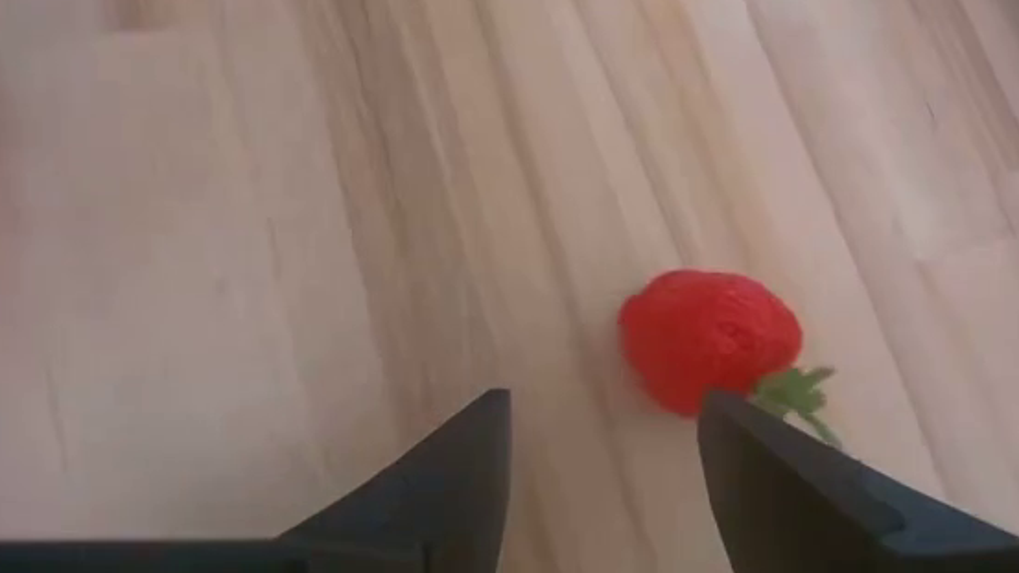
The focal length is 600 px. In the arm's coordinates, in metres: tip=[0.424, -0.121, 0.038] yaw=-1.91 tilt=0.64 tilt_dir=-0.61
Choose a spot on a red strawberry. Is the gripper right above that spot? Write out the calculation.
Red strawberry: pixel (704, 339)
Where the gripper would land: (564, 421)
Offset right in the picture ≈ 0.028 m
Offset up in the picture ≈ 0.017 m
Picture right, in the arm's axes = (cos(yaw), sin(yaw)) = (cos(-1.91), sin(-1.91)) = (-0.333, -0.943)
Picture up, in the arm's axes = (-sin(yaw), cos(yaw)) = (0.943, -0.333)
Move = offset right × picture right + offset up × picture up = 0.028 × (-0.333, -0.943) + 0.017 × (0.943, -0.333) = (0.007, -0.032) m
Goal = tip + move = (0.424, -0.121) + (0.007, -0.032) = (0.431, -0.153) m
Distance to move = √(0.007² + (-0.032)²) = 0.033 m
Lined up (within 0.02 m)? 0.033 ≥ 0.02, so no
